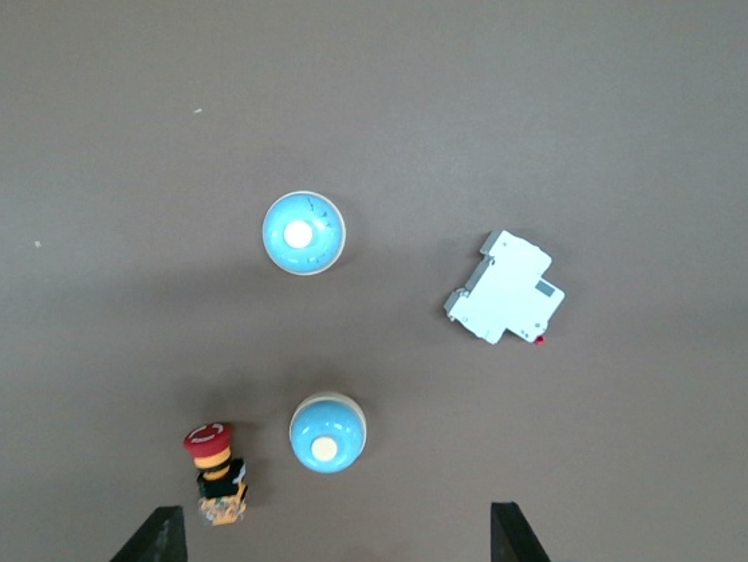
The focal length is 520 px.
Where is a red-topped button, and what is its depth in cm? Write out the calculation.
Location: (205, 441)
Endpoints: (185, 448), (231, 432)
Apparent size = √((231 - 185)² + (448 - 432)²) = 49 px
Physical size ≈ 3.7 cm
Depth = focal length · physical size / apparent size = 520 · 3.7 / 49 = 39.3 cm
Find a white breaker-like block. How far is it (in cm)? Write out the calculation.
Location: (504, 295)
Endpoints: (482, 337), (538, 247)
Apparent size = √((538 - 482)² + (337 - 247)²) = 106 px
Physical size ≈ 7.7 cm
Depth = focal length · physical size / apparent size = 520 · 7.7 / 106 = 37.8 cm
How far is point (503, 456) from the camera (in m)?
0.44
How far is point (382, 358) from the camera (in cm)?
42.8
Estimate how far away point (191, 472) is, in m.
0.45
